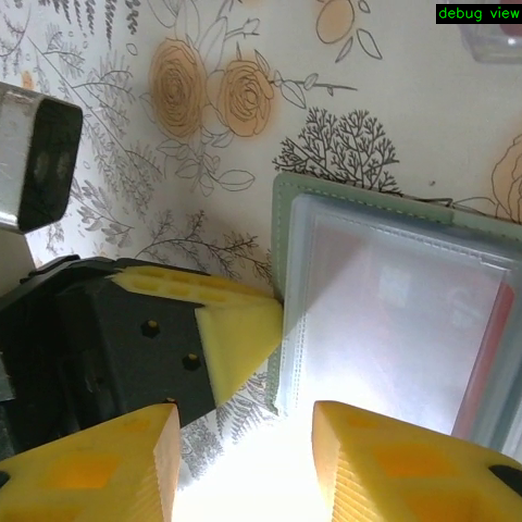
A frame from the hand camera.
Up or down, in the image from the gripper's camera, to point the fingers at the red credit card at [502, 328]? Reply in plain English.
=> Judging by the wrist camera, the tool tip reaches alignment with the red credit card at [502, 328] by moving up.
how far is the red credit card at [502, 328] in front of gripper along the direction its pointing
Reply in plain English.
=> Along the tool axis, the red credit card at [502, 328] sits beyond the tool tip by 13 millimetres.
